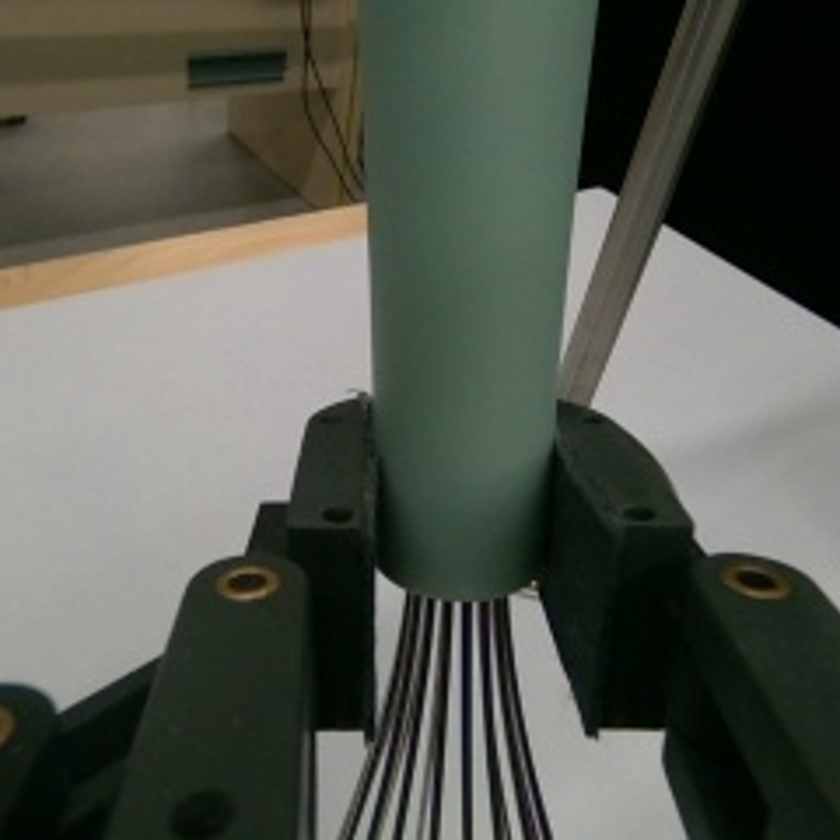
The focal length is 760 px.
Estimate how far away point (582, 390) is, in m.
0.367
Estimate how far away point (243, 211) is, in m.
1.806
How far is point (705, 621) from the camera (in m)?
0.067
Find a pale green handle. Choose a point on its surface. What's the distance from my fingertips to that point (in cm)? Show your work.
Where the fingertips would meet: at (439, 471), depth ≈ 11.4 cm
Pale green handle: at (474, 61), depth ≈ 7.3 cm
Forward = object depth - fingertip depth = 7.3 - 11.4 = -4.1 cm
Right of the fingertips ≈ 0.0 cm
Down from the fingertips ≈ -4.2 cm
Straight-line distance = sqrt(forward^2 + right^2 + down^2) = sqrt((-4.1)^2 + 0.0^2 + (-4.2)^2) = 5.9 cm
